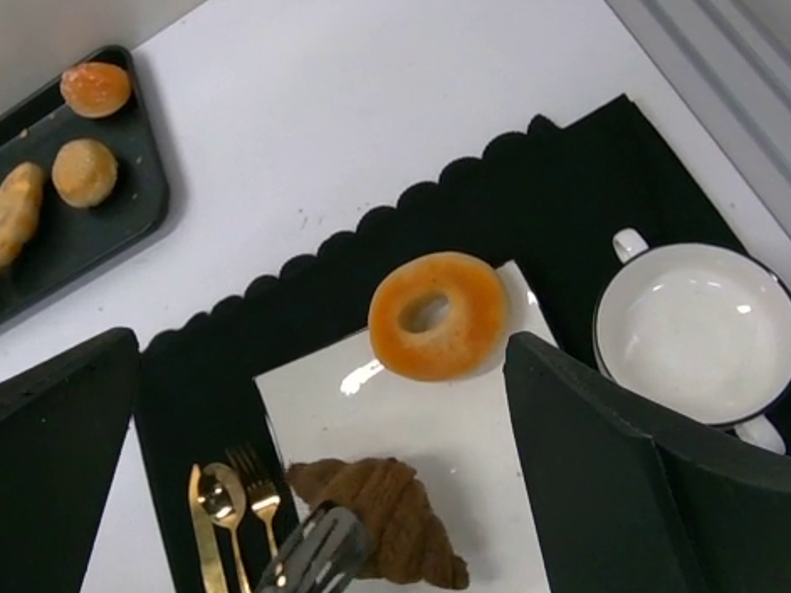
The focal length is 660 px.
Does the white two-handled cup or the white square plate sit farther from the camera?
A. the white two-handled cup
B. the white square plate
B.
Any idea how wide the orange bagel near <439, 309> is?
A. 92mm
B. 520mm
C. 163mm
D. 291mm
A.
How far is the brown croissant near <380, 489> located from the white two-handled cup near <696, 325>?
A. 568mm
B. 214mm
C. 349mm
B.
